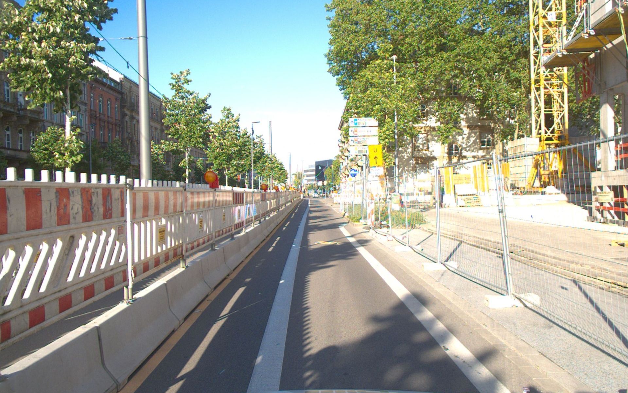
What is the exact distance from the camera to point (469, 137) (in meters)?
58.8

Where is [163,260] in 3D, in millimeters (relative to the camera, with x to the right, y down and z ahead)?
(-1775, 729, 6006)

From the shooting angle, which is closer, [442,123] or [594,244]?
[594,244]

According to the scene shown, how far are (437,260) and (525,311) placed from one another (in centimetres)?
413

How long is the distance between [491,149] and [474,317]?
55036mm

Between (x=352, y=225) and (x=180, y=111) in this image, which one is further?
(x=352, y=225)

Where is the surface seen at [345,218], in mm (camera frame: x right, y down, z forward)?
(1598, 1478, 32009)

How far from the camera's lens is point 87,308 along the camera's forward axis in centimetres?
396

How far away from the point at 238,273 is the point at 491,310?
17.0 ft

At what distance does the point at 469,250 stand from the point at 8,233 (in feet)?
41.4

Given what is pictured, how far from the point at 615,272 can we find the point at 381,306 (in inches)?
165

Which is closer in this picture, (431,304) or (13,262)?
(13,262)

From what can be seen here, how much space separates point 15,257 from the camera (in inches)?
119

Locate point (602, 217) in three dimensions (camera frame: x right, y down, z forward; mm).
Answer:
(13520, 1117, 25148)

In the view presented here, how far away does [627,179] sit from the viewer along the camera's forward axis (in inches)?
893

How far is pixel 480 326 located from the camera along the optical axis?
6.36 meters

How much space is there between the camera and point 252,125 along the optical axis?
3865 cm

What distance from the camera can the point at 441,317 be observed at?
22.3 ft

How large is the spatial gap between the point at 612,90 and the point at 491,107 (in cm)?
2964

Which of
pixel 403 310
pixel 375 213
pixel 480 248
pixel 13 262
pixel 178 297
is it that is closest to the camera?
pixel 13 262

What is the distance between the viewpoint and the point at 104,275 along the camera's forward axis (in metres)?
4.31

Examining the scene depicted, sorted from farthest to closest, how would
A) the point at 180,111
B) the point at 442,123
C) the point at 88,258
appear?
the point at 442,123 > the point at 180,111 > the point at 88,258

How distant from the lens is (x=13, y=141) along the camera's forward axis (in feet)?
172
